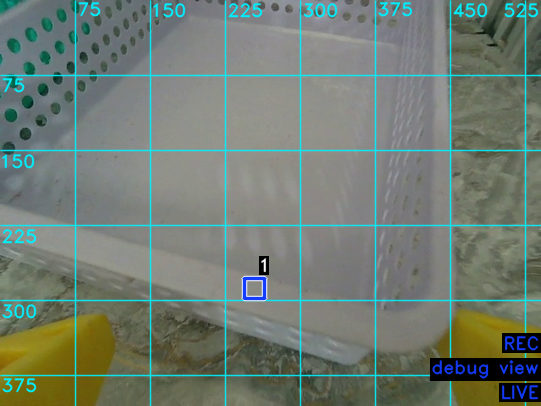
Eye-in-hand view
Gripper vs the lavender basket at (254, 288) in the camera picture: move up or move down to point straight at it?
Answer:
up
